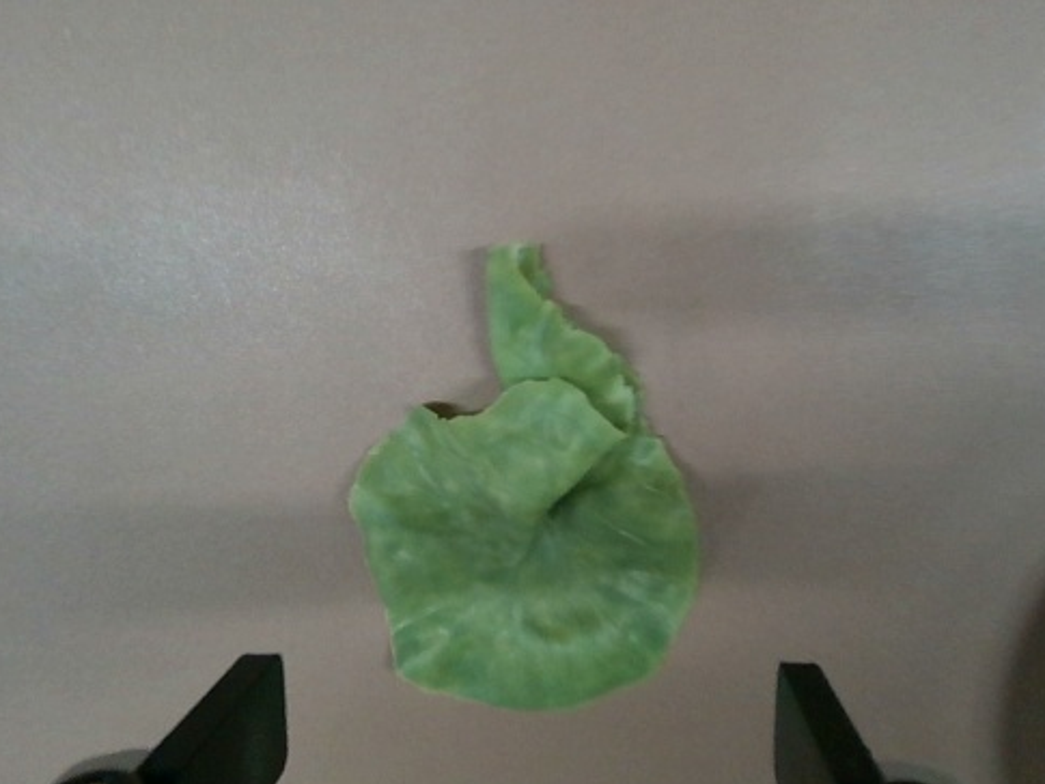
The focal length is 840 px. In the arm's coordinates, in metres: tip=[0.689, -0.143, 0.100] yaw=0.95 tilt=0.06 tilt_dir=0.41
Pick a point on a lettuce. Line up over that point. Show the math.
Lettuce: at (522, 582)
Going straight down, the gripper lands at: (536, 547)
Error right in the image ≈ -0.005 m
Error up in the image ≈ -0.011 m
Image right, in the arm's axes = (cos(yaw), sin(yaw)) = (cos(0.95), sin(0.95)) = (0.582, 0.813)
Image up, in the arm's axes = (-sin(yaw), cos(yaw)) = (-0.813, 0.582)
Move = error right × image right + error up × image up = -0.005 × (0.582, 0.813) + (-0.011) × (-0.813, 0.582) = (0.006, -0.010) m
Goal = tip + move = (0.689, -0.143) + (0.006, -0.010) = (0.695, -0.153) m
Length of the move = √(0.006² + (-0.010)²) = 0.012 m
Lined up before moving (within 0.02 m)? 0.012 < 0.02, so yes
